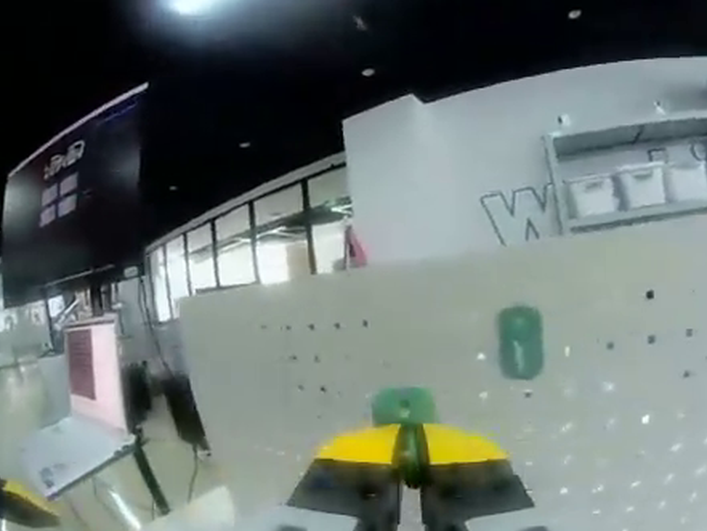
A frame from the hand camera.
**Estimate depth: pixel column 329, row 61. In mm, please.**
2270 millimeters, roughly.

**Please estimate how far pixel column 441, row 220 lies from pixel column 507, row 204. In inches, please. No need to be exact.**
Straight line: 22 inches.

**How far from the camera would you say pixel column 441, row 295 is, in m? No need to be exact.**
0.20 meters, roughly.

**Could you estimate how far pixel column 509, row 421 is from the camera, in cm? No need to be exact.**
It's roughly 18 centimeters from the lens.

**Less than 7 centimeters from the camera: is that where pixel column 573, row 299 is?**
No.

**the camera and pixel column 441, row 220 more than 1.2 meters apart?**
Yes.

